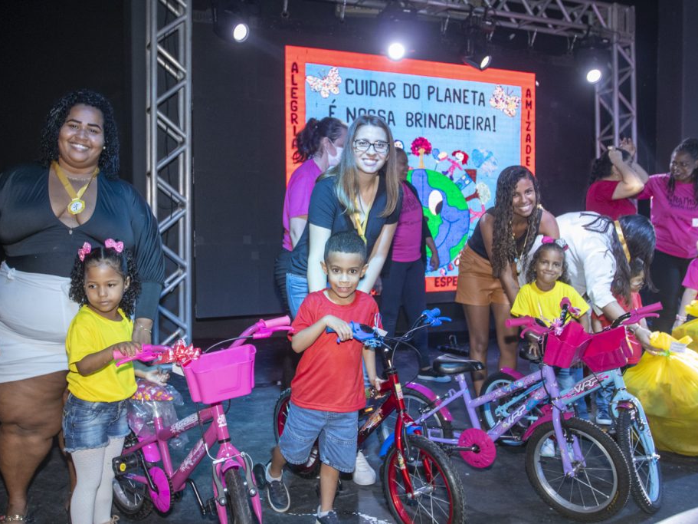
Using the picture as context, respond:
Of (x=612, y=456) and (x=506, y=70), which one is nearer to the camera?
(x=612, y=456)

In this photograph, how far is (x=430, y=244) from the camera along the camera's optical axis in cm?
574

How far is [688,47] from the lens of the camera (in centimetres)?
737

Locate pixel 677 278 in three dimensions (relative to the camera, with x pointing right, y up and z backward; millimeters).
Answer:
(2626, -128, -5202)

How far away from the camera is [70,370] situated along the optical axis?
92.9 inches

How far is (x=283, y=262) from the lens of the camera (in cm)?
360

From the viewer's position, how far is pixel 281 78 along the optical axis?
6794 millimetres

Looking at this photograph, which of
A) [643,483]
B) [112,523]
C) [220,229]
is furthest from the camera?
[220,229]

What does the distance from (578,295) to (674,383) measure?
2.31 ft

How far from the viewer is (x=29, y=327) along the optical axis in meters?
2.43

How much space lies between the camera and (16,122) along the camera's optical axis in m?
6.24

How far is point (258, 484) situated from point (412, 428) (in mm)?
752

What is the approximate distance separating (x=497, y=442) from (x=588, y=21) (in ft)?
19.8

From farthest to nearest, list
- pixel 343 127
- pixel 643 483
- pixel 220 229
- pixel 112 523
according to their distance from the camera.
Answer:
pixel 220 229 > pixel 343 127 > pixel 643 483 > pixel 112 523

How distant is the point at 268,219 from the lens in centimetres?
685

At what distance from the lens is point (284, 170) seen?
6872mm

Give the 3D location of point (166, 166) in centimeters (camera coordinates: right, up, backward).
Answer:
(-177, 93, -635)

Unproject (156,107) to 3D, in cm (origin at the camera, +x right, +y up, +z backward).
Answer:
(-171, 137, -582)

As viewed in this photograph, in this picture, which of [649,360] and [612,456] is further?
[649,360]

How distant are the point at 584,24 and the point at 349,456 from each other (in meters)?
6.74

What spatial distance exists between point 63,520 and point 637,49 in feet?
26.3

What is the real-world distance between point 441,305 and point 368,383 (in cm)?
478
